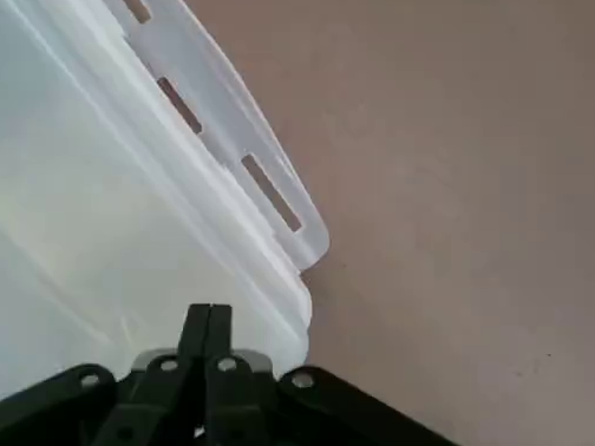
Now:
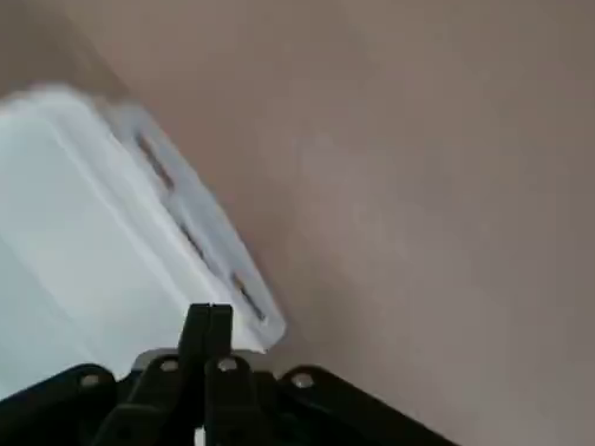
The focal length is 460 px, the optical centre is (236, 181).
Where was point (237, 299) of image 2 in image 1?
[254, 197]
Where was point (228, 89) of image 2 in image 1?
out of view
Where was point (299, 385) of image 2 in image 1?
on the gripper
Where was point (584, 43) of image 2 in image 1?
out of view
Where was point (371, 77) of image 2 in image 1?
out of view
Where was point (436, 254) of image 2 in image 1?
[509, 146]
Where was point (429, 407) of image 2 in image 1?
[496, 346]
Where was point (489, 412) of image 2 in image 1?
[569, 348]
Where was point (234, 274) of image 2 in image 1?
[246, 161]
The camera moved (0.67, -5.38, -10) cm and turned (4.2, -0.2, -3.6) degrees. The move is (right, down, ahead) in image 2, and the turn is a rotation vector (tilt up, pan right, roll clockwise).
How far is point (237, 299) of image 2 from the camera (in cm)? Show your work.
In image 1: (254, 197)
Lens distortion: small
Corrected for the turn = (254, 197) rotated by (-4.2, 0.2, 3.6) degrees = (254, 232)
Disparity in y = 232 - 299 = -67 px
Pixels from centre = 232 - 181 = 51 px
Depth = (focal length · move down - pixels from centre · move ahead) / disparity = (460 · (-5.38) - 51 · (-10)) / (-67) = (-2474.8 - (-510)) / (-67) = -1964.8 / (-67) = 29.3 cm
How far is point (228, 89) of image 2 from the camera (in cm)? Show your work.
In image 1: out of view, so can't triangulate
Depth by eye ≈ 35.2 cm
